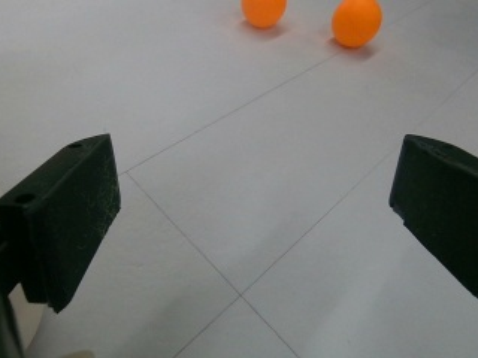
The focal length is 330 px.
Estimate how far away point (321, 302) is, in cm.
14.1
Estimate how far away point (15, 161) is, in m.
0.18
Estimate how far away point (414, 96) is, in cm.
24.6
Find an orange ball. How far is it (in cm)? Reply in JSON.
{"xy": [356, 21], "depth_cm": 25.9}
